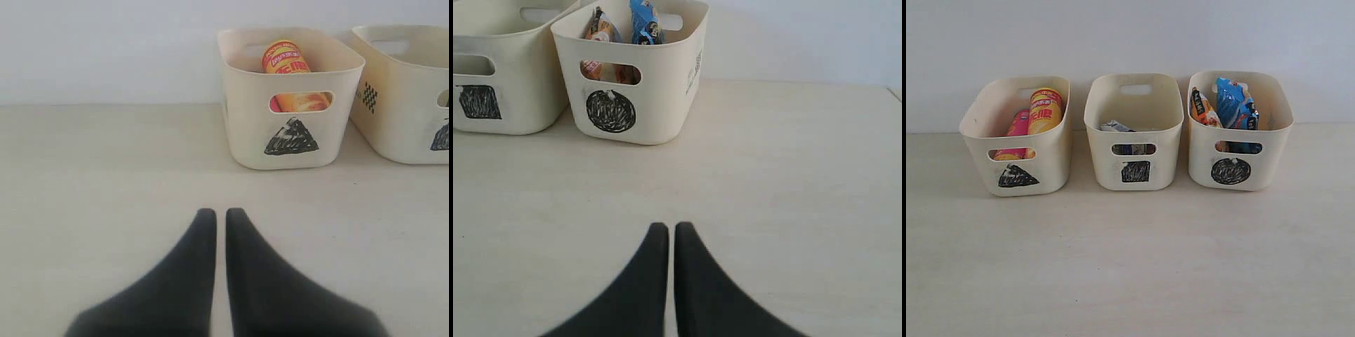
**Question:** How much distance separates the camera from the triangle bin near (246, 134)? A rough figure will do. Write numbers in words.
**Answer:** forty-six centimetres

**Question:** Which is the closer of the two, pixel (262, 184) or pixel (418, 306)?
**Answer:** pixel (418, 306)

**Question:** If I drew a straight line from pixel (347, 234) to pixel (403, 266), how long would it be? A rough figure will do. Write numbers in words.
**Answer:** six centimetres

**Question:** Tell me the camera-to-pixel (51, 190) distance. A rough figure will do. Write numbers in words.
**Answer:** forty-five centimetres

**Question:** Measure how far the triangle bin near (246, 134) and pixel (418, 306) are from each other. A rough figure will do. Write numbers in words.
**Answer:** twenty-six centimetres

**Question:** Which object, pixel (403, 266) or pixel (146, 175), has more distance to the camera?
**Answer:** pixel (146, 175)

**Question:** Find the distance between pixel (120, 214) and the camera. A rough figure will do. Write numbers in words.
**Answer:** forty-one centimetres

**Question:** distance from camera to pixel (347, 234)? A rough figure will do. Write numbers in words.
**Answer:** thirty-eight centimetres

